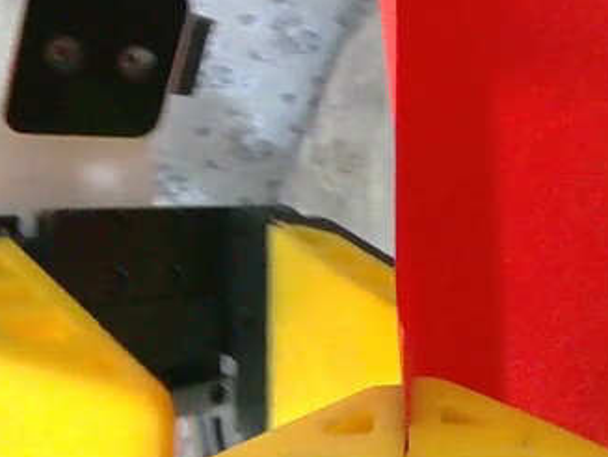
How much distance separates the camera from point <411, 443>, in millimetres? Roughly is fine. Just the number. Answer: 76
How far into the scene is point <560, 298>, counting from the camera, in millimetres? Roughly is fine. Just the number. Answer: 100
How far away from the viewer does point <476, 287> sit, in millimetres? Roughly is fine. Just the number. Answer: 99
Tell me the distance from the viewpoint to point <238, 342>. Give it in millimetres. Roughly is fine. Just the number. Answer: 213
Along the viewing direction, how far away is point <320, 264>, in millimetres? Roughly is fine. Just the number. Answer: 185
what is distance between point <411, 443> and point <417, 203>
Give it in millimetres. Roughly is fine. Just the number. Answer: 31
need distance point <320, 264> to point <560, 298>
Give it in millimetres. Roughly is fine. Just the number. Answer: 90
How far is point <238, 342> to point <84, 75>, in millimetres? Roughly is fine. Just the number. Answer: 84
